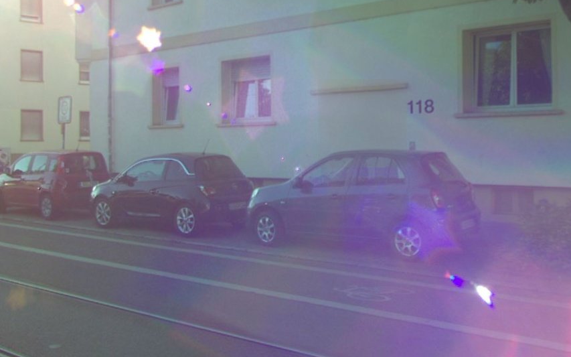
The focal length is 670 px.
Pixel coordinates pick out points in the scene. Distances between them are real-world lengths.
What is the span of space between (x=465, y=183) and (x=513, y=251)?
1.39 meters

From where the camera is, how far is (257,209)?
36.1 feet

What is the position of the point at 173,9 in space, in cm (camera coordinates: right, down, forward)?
(-294, -429, 1707)

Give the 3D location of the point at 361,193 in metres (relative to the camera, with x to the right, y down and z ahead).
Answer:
(1.08, 0.21, 9.75)

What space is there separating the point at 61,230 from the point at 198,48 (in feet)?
19.0

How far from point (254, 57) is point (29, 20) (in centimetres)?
2488

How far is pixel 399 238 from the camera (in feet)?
31.1

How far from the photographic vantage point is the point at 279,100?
1491cm

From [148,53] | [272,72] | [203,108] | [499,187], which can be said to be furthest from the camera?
[148,53]

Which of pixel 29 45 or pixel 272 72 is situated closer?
pixel 272 72

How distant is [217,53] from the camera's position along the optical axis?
52.8 feet

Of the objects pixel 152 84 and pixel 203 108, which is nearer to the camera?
pixel 203 108

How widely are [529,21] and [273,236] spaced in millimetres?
5755

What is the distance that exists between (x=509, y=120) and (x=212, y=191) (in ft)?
17.4

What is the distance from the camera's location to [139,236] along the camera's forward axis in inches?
482

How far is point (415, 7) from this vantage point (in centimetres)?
1272

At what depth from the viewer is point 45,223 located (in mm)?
14362

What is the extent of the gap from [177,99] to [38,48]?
20801mm

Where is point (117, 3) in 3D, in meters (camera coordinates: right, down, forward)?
(-4.77, -4.83, 18.50)

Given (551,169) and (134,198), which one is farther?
(134,198)

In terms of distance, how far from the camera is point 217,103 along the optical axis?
16.1 metres

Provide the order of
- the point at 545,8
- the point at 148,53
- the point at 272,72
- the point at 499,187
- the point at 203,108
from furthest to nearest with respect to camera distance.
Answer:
the point at 148,53 > the point at 203,108 > the point at 272,72 > the point at 499,187 > the point at 545,8

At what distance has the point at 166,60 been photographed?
56.7 feet
